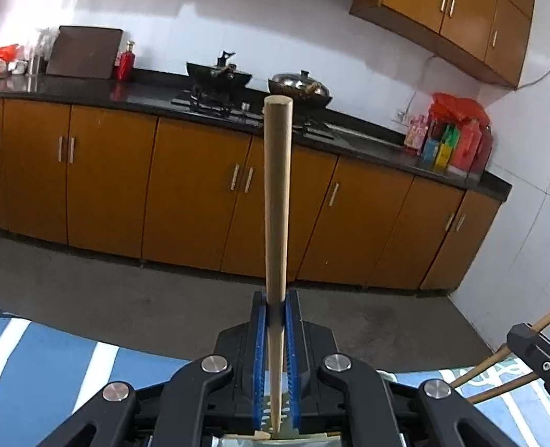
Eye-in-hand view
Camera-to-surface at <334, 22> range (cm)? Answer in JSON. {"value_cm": 154}
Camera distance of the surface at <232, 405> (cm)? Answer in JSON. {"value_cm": 7}
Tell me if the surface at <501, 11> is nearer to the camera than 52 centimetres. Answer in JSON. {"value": false}
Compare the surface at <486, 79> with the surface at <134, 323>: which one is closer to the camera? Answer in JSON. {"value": "surface at <134, 323>"}
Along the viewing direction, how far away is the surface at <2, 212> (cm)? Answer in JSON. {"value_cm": 114}
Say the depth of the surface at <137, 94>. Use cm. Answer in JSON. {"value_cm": 122}
